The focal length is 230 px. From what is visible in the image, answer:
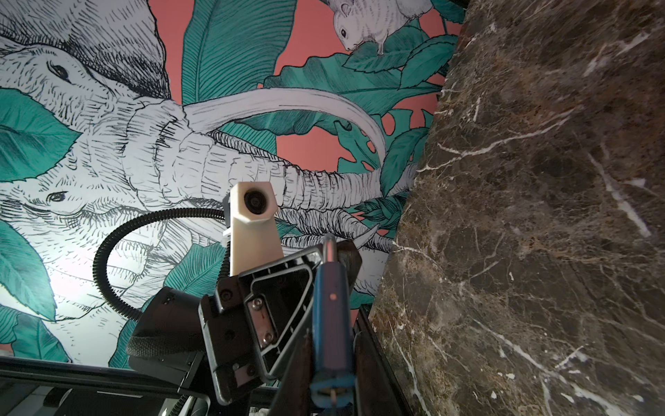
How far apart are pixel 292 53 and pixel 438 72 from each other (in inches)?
13.35

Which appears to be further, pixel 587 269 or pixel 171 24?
pixel 171 24

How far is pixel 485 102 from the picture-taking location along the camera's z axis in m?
0.366

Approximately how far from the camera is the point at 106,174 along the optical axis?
480mm

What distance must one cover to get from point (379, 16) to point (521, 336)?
1.951 feet

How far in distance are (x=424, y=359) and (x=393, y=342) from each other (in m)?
0.093

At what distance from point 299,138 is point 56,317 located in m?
0.670

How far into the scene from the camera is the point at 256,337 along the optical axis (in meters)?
0.147

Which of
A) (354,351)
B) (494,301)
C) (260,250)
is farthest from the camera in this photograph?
(494,301)

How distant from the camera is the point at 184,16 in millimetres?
452

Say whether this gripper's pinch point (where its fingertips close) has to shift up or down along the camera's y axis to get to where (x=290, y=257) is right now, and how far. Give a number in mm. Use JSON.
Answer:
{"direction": "up", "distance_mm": 27}

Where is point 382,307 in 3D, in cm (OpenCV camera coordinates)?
(11.9, 19.3, 52.3)

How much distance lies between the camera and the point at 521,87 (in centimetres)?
31.0

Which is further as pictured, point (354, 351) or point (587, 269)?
point (587, 269)

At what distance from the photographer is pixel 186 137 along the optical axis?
19.31 inches

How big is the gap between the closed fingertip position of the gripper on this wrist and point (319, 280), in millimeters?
25

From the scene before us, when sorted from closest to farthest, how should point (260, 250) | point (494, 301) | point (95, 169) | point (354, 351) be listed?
point (354, 351) → point (260, 250) → point (494, 301) → point (95, 169)

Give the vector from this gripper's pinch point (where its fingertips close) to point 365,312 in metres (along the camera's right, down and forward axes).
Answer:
(0.095, 0.188, 0.518)

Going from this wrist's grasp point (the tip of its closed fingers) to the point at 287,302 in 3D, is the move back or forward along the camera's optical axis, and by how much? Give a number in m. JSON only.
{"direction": "forward", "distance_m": 0.065}

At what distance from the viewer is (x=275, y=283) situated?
0.529 ft

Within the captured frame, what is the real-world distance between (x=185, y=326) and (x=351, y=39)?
0.571 meters

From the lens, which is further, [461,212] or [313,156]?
[313,156]

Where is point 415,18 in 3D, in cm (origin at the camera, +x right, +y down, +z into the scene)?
(19.1, -41.2, 52.1)

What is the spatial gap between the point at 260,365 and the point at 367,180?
1.570ft

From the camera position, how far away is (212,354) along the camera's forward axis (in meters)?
0.144

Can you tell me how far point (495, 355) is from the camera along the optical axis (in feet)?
0.861

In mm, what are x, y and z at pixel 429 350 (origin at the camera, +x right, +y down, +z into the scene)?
(154, 194, 359)
